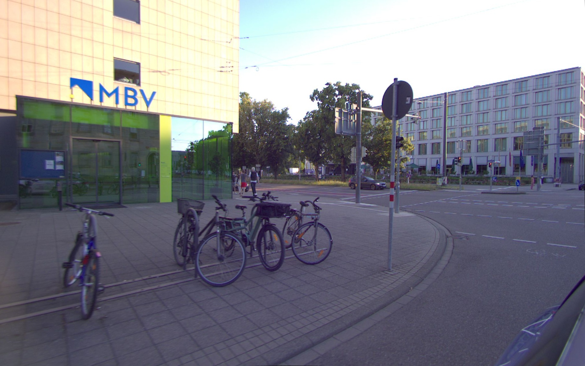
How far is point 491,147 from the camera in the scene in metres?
73.2

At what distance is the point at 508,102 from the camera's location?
232 ft

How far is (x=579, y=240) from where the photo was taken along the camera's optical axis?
22.9 feet

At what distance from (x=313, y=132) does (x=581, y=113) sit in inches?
2184

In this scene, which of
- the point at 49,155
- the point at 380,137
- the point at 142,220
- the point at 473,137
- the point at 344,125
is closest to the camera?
the point at 142,220

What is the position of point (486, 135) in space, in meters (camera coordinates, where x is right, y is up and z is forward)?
(48.40, 10.33, 73.84)

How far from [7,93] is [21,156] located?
5589mm

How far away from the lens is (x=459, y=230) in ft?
27.9

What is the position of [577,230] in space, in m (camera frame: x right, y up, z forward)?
(7.93, -1.35, 8.29)

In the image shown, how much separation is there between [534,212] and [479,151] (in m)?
73.4

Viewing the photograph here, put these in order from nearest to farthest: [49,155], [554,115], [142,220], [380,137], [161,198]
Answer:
1. [142,220]
2. [49,155]
3. [161,198]
4. [380,137]
5. [554,115]

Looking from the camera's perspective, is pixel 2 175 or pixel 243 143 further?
pixel 243 143

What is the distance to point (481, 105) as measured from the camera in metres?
75.1

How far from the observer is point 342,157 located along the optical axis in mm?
51289

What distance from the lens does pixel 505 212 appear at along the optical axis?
41.5ft

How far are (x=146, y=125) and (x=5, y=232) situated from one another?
7463 mm

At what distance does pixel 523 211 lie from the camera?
1259cm

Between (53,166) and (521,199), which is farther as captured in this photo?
(521,199)

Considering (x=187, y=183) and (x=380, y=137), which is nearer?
(x=187, y=183)

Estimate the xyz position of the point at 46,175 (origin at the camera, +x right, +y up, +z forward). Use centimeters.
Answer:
(-858, 14, 1073)

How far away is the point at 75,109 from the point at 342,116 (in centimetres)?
1267

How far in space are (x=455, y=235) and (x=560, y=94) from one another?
258 ft

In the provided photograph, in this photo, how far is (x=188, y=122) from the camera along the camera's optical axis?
47.1ft
